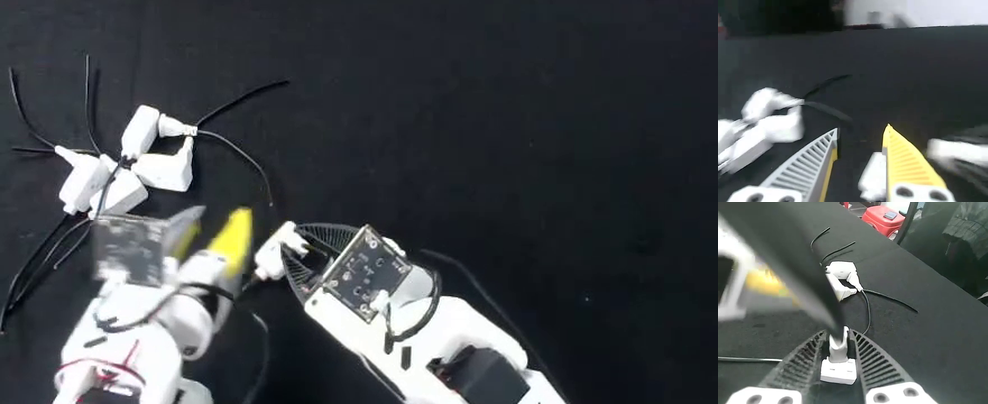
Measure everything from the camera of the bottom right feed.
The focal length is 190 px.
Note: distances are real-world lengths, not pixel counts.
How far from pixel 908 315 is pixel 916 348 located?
0.063m

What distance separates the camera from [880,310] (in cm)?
33.6

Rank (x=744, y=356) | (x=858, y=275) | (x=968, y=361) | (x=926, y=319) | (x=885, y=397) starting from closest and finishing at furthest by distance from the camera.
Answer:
1. (x=885, y=397)
2. (x=744, y=356)
3. (x=968, y=361)
4. (x=926, y=319)
5. (x=858, y=275)

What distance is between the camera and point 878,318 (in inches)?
12.74

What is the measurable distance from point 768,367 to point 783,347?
31 millimetres

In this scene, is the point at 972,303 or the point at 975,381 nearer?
the point at 975,381

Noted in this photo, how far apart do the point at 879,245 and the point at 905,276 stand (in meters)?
0.112

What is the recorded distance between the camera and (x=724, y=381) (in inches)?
8.58

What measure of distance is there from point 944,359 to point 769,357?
10.08 inches

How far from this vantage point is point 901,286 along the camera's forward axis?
1.279 ft

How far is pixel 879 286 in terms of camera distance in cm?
37.6

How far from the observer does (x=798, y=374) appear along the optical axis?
3.41 inches

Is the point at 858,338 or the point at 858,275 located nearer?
the point at 858,338

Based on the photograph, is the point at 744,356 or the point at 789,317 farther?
the point at 789,317

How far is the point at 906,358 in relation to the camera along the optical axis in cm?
28.6

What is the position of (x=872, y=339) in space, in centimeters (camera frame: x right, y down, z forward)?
(3.5, 6.1, 29.5)

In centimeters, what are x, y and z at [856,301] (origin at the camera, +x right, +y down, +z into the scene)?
(1.0, 0.2, 33.8)

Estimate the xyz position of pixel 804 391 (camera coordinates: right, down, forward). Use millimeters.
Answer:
(-19, 37, 79)

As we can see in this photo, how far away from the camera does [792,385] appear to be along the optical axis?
8.1 centimetres

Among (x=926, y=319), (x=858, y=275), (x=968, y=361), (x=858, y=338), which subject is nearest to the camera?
(x=858, y=338)

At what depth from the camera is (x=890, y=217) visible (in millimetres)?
1346

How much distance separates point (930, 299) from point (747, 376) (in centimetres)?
33.5
